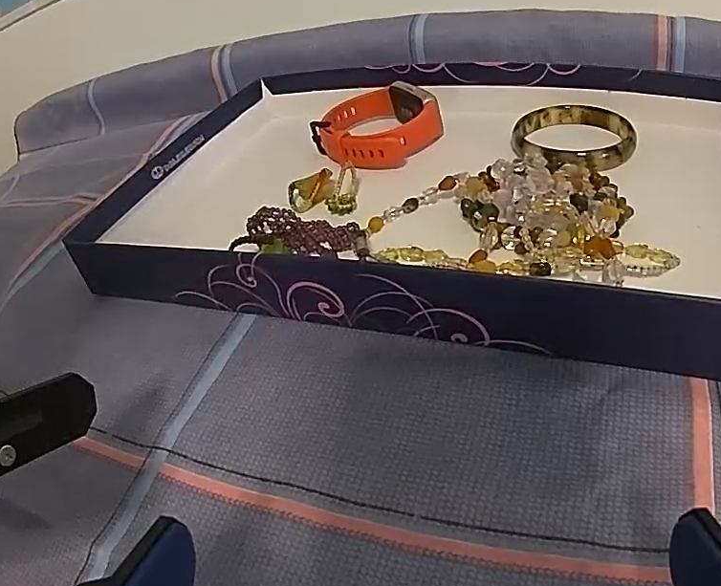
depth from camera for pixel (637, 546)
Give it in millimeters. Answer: Somewhere near 121 mm.
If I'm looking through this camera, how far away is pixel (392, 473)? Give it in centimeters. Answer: The depth is 15.7 cm.
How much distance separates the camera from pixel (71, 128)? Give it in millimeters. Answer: Looks like 551 mm.
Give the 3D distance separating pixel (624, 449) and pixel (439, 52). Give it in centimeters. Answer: About 31.6 cm.
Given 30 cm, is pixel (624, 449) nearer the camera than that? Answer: yes
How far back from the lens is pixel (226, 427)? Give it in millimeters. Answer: I'd say 184 mm.
